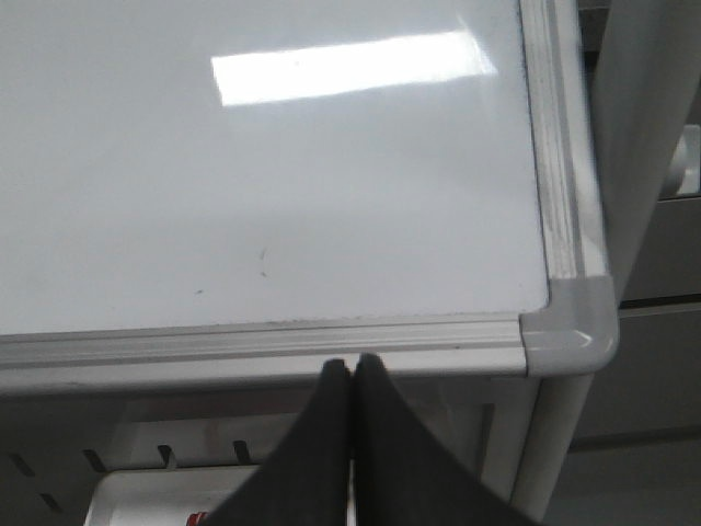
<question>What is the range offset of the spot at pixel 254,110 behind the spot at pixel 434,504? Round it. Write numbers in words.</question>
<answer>thirteen centimetres</answer>
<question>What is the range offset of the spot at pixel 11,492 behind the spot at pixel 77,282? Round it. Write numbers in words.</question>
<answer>fourteen centimetres</answer>
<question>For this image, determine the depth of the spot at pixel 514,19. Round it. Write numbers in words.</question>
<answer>twenty centimetres</answer>
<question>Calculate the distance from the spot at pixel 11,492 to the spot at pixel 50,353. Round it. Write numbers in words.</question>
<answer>twenty-two centimetres</answer>
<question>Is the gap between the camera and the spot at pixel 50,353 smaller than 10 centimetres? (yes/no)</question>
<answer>no</answer>
